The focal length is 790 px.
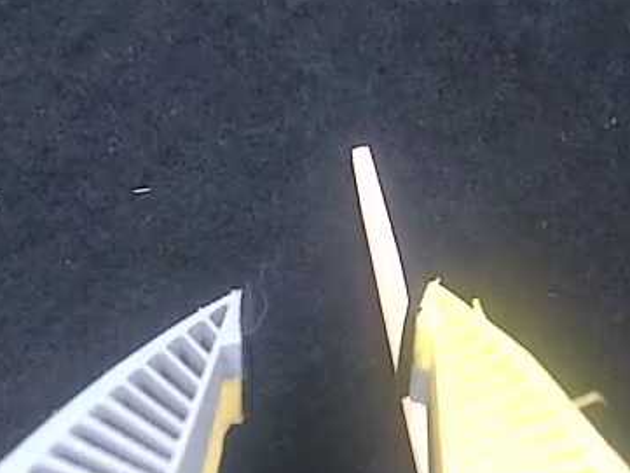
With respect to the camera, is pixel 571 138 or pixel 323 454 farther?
pixel 571 138

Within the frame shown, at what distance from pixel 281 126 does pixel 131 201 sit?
0.03 m

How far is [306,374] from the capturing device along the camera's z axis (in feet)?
0.50

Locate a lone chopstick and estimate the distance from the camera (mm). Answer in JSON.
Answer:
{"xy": [379, 215], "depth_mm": 159}

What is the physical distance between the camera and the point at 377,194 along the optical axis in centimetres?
16.0

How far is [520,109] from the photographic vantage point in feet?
0.56

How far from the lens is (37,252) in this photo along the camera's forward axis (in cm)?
14.3

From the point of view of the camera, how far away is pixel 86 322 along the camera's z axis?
14.4 centimetres

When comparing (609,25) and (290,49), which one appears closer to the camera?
(290,49)

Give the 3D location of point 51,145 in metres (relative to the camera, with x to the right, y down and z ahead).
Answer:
(-0.048, -0.017, 0.145)

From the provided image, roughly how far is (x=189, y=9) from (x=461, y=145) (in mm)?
62

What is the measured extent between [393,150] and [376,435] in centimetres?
5.6

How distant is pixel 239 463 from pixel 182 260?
0.126 ft

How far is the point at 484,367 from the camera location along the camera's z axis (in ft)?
0.37

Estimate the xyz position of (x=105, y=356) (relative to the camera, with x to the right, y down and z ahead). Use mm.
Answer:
(-37, 21, 144)

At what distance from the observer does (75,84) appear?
0.15 metres

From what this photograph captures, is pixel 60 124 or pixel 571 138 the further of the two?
pixel 571 138

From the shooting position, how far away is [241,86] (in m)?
0.15
